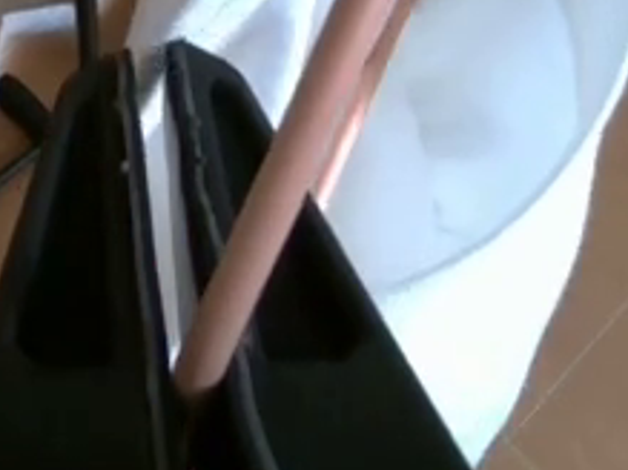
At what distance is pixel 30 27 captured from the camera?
1.25 m

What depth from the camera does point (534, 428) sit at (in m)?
1.20

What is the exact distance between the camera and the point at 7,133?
1215 millimetres

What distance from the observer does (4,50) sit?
1234mm

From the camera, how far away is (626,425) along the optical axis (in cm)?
121.8
